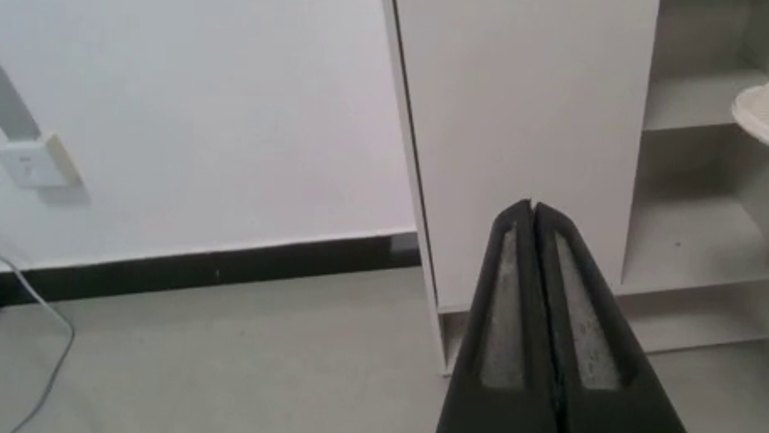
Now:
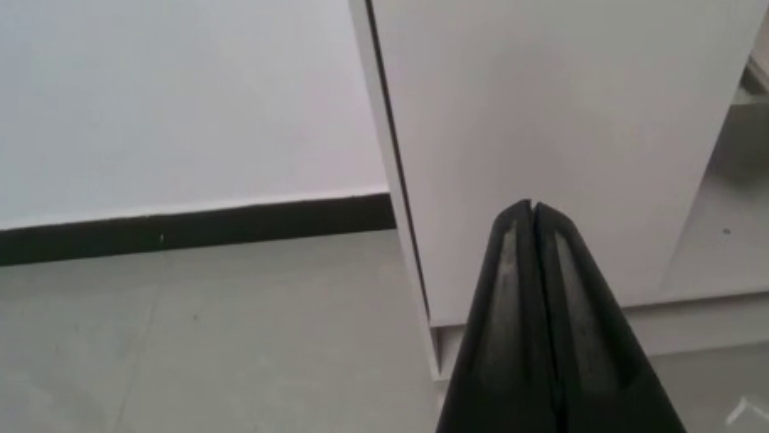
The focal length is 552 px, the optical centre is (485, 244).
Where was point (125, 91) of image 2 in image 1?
[210, 148]
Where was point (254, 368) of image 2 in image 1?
[293, 370]
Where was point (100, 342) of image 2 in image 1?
[164, 354]
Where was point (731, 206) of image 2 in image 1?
[678, 225]
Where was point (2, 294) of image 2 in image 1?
[85, 319]
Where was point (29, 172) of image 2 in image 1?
[125, 215]
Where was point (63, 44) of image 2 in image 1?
[171, 113]
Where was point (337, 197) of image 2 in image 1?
[364, 236]
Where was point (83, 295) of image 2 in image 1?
[151, 319]
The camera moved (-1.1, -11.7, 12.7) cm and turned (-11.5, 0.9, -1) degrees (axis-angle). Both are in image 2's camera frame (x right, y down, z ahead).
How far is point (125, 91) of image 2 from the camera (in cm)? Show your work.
Same point in image 1: (210, 148)
Lens distortion: small
Without the rotation = (210, 148) rotated by (11.5, -0.9, 1) degrees = (185, 21)
Disparity in y = 21 − 91 = -70 px
Pixels from centre = 21 − 244 = -223 px
Depth = (focal length × move down − pixels from centre × move ahead) ÷ disparity = (552 × (-11.7) − (-223) × 12.7) ÷ (-70) = (-6458.4 − (-2832.1)) ÷ (-70) = -3626.3 ÷ (-70) = 51.8 cm
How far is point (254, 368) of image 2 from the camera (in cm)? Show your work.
Same point in image 1: (293, 370)
Lens distortion: small
Without the rotation = (293, 370) rotated by (11.5, -0.9, 1) degrees = (287, 254)
Disparity in y = 254 − 368 = -114 px
Pixels from centre = 254 − 244 = 10 px
Depth = (focal length × move down − pixels from centre × move ahead) ÷ disparity = (552 × (-11.7) − 10 × 12.7) ÷ (-114) = (-6458.4 − 127) ÷ (-114) = -6585.4 ÷ (-114) = 57.8 cm
